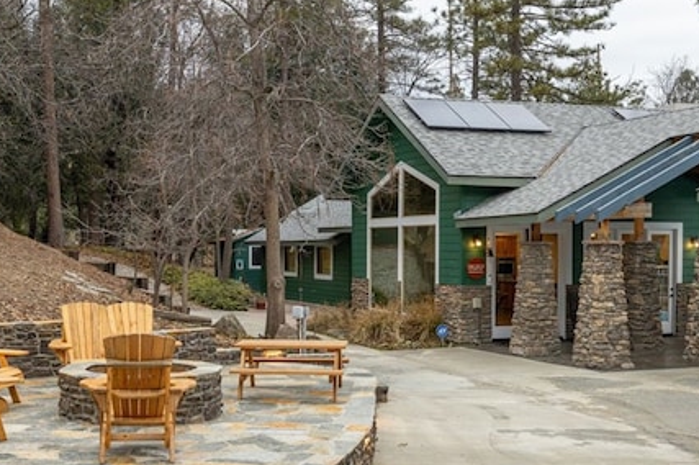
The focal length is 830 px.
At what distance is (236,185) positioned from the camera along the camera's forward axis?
526 inches

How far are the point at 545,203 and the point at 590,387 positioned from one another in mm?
3628

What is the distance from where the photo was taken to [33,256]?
55.5 feet

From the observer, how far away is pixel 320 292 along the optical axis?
957 inches

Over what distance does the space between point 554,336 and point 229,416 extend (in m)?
7.96

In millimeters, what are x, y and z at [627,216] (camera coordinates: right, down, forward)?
(4409, -238, 13600)

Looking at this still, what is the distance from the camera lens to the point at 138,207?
1788cm

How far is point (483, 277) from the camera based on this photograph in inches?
631

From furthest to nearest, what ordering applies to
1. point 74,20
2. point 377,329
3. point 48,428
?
point 74,20
point 377,329
point 48,428

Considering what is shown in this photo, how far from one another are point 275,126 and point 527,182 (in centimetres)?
506

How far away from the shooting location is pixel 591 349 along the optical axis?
503 inches

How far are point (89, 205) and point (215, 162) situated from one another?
14439 mm

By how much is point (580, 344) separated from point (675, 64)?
33011 millimetres

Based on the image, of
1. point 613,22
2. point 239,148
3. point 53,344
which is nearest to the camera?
point 53,344

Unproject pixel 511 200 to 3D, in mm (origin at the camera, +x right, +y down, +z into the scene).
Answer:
(2895, -566, 15212)

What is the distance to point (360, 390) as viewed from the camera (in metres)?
9.09

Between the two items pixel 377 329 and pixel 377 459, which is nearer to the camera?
pixel 377 459

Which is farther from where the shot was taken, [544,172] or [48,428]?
[544,172]

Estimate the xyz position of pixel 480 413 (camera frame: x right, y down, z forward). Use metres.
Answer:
(1.45, 2.01, 9.28)

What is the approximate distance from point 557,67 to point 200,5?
778 inches

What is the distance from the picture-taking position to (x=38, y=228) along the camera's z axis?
29.3 metres

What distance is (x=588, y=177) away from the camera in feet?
47.2
